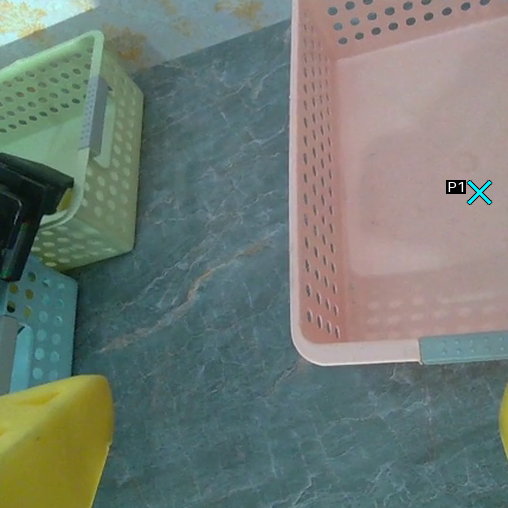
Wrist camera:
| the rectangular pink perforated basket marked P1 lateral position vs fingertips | Right 12 cm. |
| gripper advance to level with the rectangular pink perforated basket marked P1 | 23 cm. |
